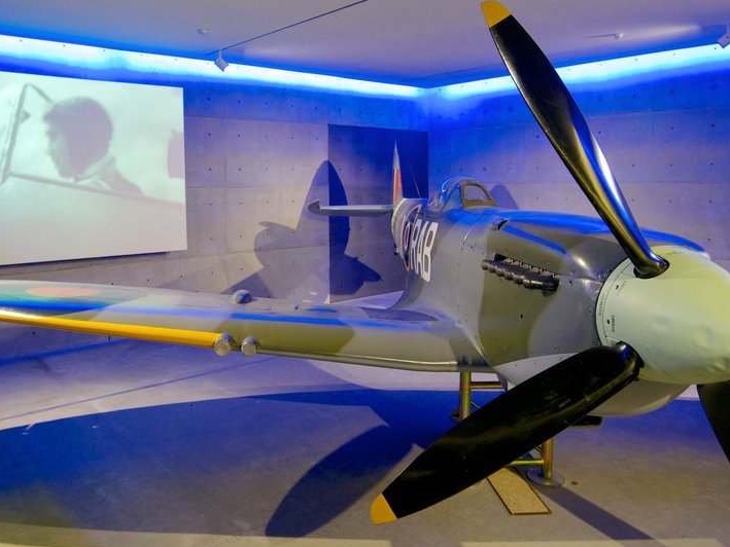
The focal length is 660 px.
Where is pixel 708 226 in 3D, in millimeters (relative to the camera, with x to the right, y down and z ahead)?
(4012, -545, 7737)

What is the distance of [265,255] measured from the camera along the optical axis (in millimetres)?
8885

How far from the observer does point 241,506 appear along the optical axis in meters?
3.76

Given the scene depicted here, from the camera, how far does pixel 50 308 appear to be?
147 inches

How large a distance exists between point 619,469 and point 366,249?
20.7 feet

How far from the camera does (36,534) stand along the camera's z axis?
3.44 meters

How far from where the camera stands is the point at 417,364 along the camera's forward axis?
3796mm

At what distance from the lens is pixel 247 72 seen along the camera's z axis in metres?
8.39

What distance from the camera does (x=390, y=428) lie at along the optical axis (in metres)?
4.96

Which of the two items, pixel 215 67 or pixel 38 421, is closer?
pixel 38 421

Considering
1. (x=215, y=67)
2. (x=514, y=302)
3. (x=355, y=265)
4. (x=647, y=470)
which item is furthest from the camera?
(x=355, y=265)

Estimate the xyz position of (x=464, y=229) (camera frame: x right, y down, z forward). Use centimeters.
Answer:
(67, -29, 448)

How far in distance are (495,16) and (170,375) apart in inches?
182

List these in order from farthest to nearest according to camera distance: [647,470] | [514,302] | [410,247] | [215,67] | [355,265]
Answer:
[355,265] → [215,67] → [410,247] → [647,470] → [514,302]

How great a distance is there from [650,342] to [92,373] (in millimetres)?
5299

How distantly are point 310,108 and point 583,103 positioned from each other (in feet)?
11.9

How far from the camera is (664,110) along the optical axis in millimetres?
7952

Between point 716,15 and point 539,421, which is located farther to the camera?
point 716,15

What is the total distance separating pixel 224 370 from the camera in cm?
648

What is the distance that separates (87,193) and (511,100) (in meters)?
5.86

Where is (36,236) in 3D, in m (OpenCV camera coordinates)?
(-3.35, -0.37, 6.80)

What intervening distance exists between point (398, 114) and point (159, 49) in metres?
4.32
